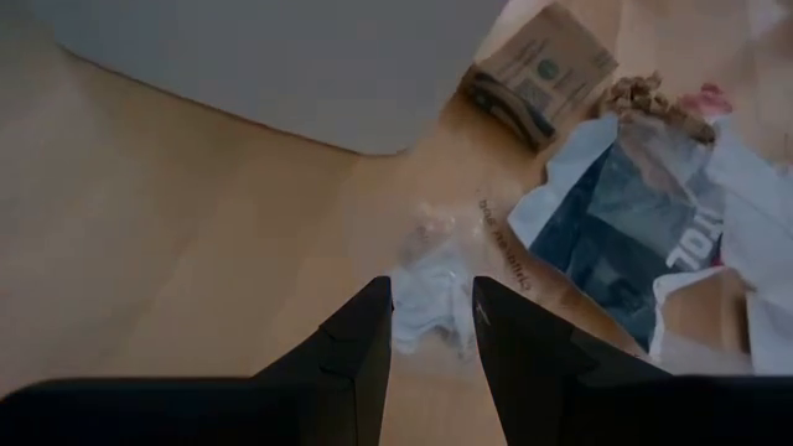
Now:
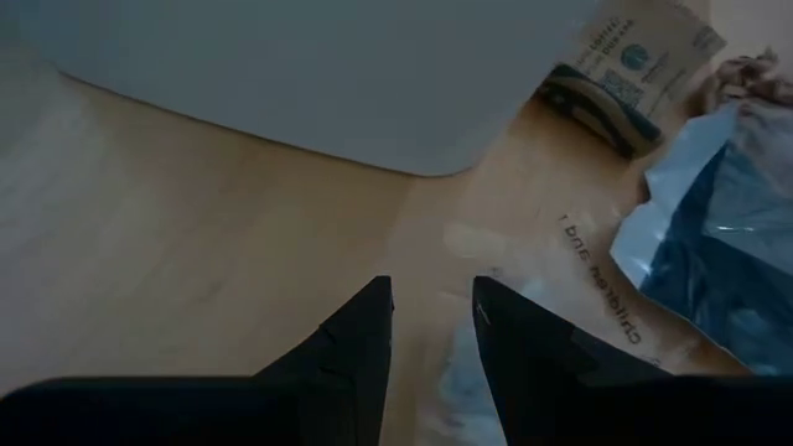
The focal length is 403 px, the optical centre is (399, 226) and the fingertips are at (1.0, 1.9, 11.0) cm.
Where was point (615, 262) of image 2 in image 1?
[511, 228]
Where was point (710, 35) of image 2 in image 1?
[607, 57]
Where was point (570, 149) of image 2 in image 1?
[488, 140]
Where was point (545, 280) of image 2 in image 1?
[462, 240]
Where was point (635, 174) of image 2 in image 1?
[539, 163]
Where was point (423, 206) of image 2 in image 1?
[365, 180]
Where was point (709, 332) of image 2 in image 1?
[576, 282]
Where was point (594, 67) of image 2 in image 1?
[514, 76]
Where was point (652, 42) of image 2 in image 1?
[561, 59]
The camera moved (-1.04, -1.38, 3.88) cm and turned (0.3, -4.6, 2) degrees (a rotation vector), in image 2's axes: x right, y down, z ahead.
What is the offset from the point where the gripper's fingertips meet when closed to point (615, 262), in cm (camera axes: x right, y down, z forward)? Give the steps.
In image 1: (511, 228)
Lens distortion: small
Without the rotation = (511, 228) rotated by (-0.3, 4.6, -2) degrees = (547, 226)
Parallax in x = 547 - 615 = -68 px
Pixels from centre = 547 - 399 = 148 px
Depth = (focal length * move right - pixels from centre * move ahead) / parallax = (403 * (-1.04) - 148 * 3.88) / (-68) = (-419.12 - 574.24) / (-68) = -993.36 / (-68) = 14.6 cm
Right of the camera = (x - centre x) * depth / focal length = (615 - 399) * 14.6 / 403 = 7.8 cm
Down from the camera = (y - centre y) * depth / focal length = (262 - 226) * 14.6 / 403 = 1.3 cm
Offset = (right, down, depth) - fingertips = (7.8, 1.3, 14.6) - (1.0, 1.9, 11.0) = (6.8, -0.6, 3.6) cm
Is that point where the fingertips would close? no
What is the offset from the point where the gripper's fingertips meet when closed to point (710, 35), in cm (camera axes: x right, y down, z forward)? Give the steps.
In image 1: (607, 57)
Lens distortion: small
Without the rotation = (607, 57) rotated by (-0.3, 4.6, -2) degrees = (643, 44)
Parallax in x = 643 - 710 = -67 px
Pixels from centre = 643 - 399 = 244 px
Depth = (focal length * move right - pixels from centre * move ahead) / parallax = (403 * (-1.04) - 244 * 3.88) / (-67) = (-419.12 - 946.72) / (-67) = -1365.84 / (-67) = 20.4 cm
Right of the camera ~ 16.0 cm
Down from the camera ~ -9.8 cm
Offset = (right, down, depth) - fingertips = (16.0, -9.8, 20.4) - (1.0, 1.9, 11.0) = (15.0, -11.7, 9.4) cm
Is that point where the fingertips would close? no
